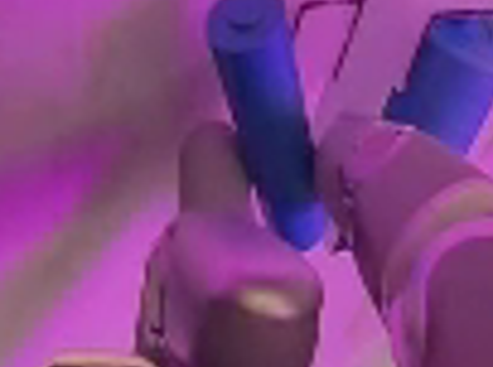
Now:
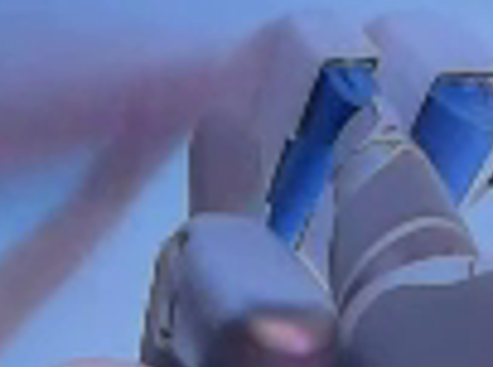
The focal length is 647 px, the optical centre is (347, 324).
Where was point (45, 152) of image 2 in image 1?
[2, 130]
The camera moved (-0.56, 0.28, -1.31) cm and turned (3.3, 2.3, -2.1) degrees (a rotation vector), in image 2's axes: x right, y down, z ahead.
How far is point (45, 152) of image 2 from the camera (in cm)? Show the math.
Same point in image 1: (2, 130)
Lens distortion: too large to triangulate
Depth ≈ 11.1 cm
